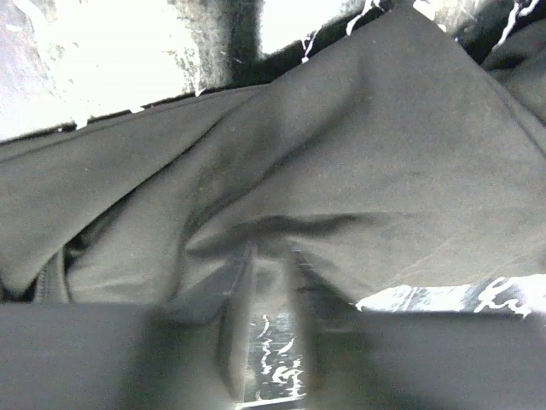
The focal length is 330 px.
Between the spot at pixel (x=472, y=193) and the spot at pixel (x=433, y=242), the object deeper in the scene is the spot at pixel (x=433, y=242).
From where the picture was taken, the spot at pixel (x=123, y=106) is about 0.137 m away.
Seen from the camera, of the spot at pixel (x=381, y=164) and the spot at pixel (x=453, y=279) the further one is the spot at pixel (x=453, y=279).
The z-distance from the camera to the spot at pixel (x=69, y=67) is 0.124 m.
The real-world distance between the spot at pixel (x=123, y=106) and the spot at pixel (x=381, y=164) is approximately 0.107 m.
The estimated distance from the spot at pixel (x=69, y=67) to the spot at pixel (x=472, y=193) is 0.164 m.
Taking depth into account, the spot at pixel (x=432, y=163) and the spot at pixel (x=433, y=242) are 0.077 m apart.
